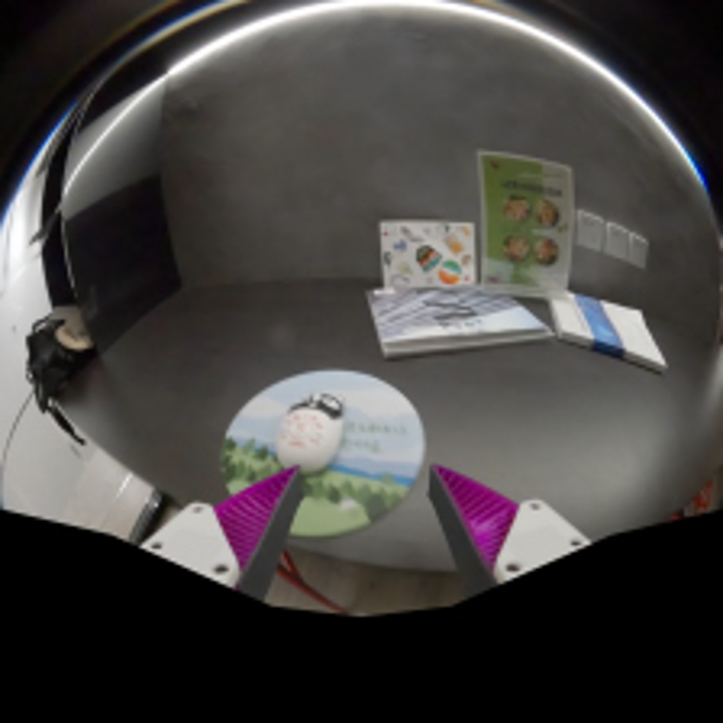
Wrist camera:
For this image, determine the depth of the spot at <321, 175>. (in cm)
55.2 centimetres

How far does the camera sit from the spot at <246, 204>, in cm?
62.0 centimetres

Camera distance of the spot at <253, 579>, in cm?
6.5 centimetres

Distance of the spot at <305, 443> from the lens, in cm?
24.6 centimetres

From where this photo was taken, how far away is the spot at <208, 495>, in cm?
23.2 centimetres

